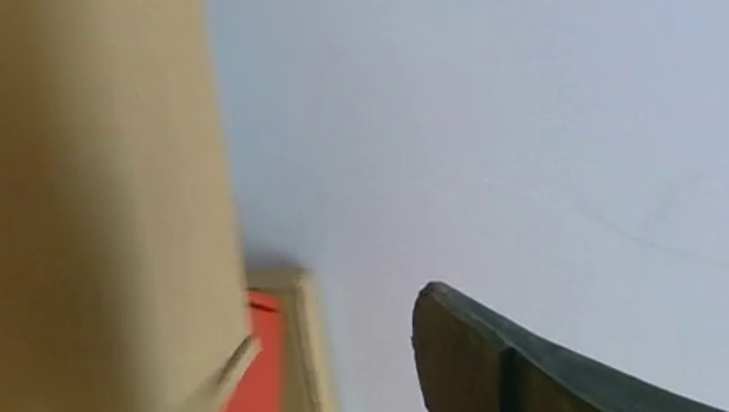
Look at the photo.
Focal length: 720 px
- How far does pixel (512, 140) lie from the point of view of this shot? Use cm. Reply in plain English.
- Roughly 35.5 cm from the viewpoint.
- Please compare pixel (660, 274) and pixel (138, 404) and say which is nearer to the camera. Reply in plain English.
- That's pixel (138, 404).
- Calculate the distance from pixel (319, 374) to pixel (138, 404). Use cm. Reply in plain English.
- About 22.3 cm apart.
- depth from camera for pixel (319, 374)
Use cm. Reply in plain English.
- I'd say 37.6 cm.
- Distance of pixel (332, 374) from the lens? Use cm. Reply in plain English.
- Depth: 38.7 cm.
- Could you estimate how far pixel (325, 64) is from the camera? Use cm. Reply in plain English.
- It's 35.9 cm away.
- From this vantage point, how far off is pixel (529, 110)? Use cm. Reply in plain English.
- The camera is 34.9 cm from pixel (529, 110).
